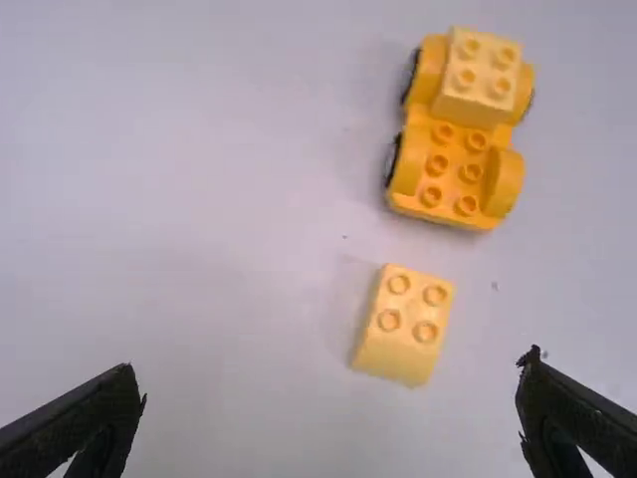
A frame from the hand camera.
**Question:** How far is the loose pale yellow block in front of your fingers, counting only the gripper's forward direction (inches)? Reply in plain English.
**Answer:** 2.4 inches.

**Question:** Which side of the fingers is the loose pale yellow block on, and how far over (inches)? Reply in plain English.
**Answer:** About 1.3 inches right.

